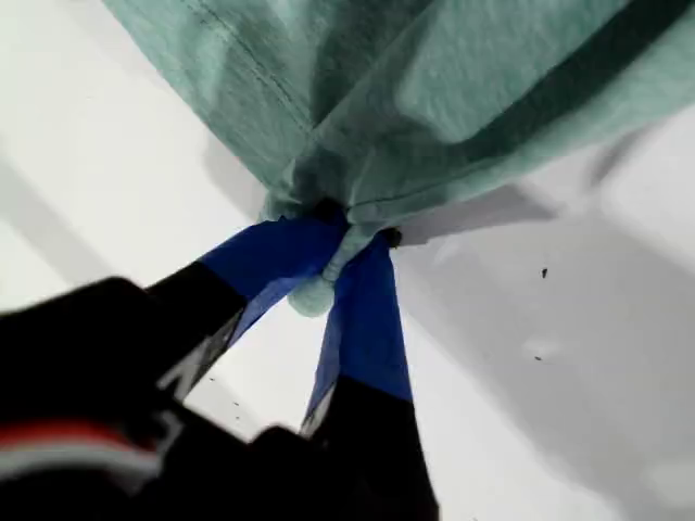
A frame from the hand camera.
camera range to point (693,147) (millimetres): 105
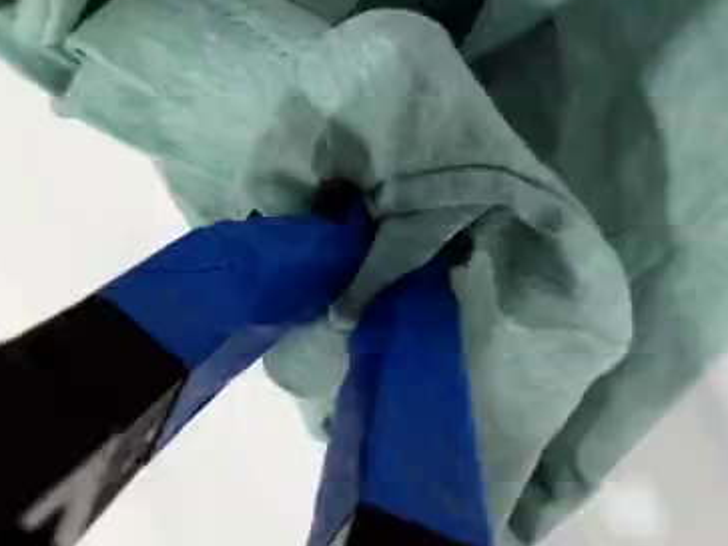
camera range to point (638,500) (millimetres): 218
